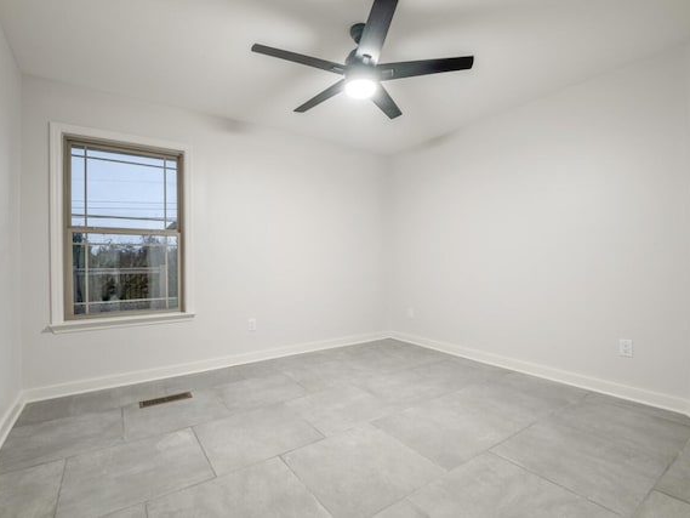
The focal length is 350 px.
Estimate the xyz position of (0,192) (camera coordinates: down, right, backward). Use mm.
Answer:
(-431, -2229, -2228)

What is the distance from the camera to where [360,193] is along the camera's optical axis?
464cm

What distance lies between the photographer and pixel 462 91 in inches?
119

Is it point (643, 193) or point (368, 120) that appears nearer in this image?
point (643, 193)

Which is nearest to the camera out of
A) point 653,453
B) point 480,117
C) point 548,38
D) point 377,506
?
point 377,506

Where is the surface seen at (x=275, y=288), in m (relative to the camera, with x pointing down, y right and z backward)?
(0.33, -0.78, -3.88)

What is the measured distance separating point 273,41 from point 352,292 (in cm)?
295

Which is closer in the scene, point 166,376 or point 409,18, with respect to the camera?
point 409,18

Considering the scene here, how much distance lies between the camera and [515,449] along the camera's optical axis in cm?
197

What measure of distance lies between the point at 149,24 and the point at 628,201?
11.8 ft

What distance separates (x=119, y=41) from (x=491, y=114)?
10.6 ft

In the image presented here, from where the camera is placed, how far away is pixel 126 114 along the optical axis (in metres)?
3.06

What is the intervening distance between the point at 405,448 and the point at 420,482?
0.31 metres

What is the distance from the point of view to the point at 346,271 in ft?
14.7

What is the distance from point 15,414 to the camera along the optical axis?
2.37m

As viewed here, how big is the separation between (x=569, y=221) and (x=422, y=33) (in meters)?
1.97

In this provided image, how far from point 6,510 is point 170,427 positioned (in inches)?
32.4

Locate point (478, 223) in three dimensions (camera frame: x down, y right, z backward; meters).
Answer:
(-0.38, 1.43, -3.73)

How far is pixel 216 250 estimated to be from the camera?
351cm

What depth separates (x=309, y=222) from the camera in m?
4.16

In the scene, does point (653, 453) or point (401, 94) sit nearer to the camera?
point (653, 453)

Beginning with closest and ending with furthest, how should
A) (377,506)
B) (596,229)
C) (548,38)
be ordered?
(377,506), (548,38), (596,229)

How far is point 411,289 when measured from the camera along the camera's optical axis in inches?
178
